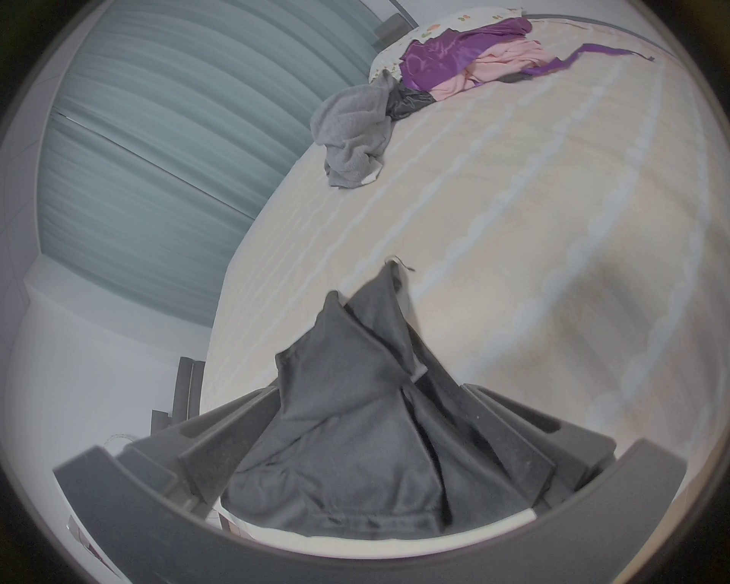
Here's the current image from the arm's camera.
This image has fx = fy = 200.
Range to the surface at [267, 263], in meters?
~0.500 m

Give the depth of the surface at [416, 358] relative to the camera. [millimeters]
~143 mm

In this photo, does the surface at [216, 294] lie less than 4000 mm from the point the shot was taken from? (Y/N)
Y

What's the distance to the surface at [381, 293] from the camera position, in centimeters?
~17.3 cm

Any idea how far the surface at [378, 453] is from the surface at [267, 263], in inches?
~19.9 in

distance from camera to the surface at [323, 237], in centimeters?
~32.0 cm

